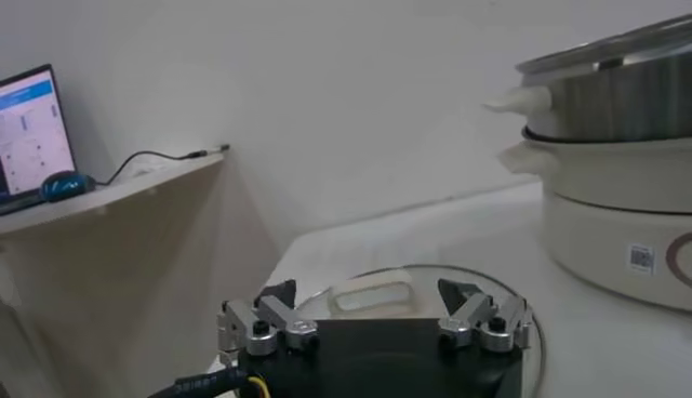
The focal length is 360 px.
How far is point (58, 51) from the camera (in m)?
0.718
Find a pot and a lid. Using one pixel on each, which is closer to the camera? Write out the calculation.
Pot: pixel (603, 91), depth ≈ 26.3 cm
Lid: pixel (668, 34), depth ≈ 22.3 cm
Comparison: 22.3 < 26.3
Closer to the camera: lid
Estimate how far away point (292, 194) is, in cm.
73.9
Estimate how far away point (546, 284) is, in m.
0.362
